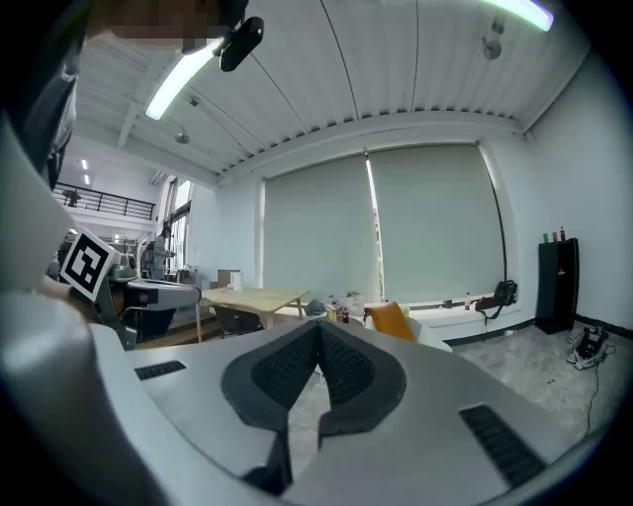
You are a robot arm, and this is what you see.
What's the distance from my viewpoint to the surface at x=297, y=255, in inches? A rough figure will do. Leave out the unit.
85
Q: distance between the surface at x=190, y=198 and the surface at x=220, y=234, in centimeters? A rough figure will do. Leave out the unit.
275
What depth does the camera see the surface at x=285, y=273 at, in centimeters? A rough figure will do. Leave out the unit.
220
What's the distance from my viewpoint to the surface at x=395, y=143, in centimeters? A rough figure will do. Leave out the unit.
163
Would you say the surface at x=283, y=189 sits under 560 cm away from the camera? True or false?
True.
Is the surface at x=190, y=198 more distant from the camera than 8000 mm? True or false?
False.
